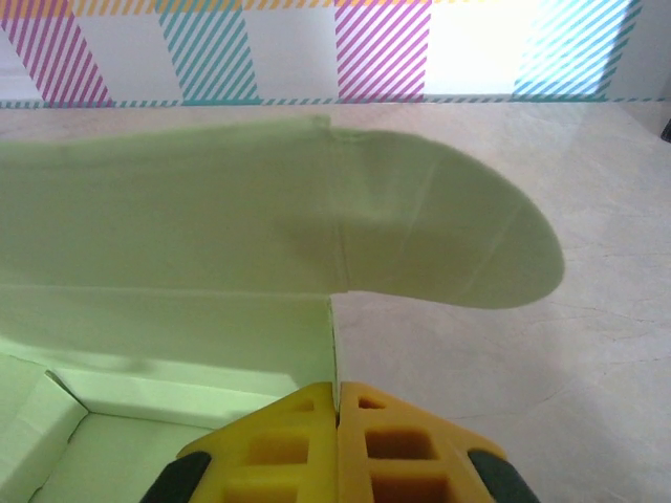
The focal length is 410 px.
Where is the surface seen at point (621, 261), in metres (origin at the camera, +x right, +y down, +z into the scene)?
(0.181, 0.005, 0.254)

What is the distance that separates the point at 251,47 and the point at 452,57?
19.6cm

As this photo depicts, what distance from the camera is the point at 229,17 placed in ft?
1.263

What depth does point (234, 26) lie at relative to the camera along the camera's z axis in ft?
1.283

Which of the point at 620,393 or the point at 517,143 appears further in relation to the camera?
the point at 517,143

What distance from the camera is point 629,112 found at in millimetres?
368

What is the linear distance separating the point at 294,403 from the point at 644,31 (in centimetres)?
45.8

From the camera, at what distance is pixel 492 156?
33.6cm

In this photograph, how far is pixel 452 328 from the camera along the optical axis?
0.751ft

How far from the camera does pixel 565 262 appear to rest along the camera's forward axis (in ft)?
0.840

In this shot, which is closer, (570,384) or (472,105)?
(570,384)

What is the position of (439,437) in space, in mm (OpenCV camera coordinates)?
(18, 30, 66)

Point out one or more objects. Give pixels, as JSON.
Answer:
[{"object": "paper box", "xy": [189, 231]}]

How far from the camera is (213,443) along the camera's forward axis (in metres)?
0.066

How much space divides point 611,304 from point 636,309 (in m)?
0.013

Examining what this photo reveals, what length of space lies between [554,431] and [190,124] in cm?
38.6

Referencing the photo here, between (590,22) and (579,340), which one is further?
(590,22)

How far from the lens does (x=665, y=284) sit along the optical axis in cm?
24.0
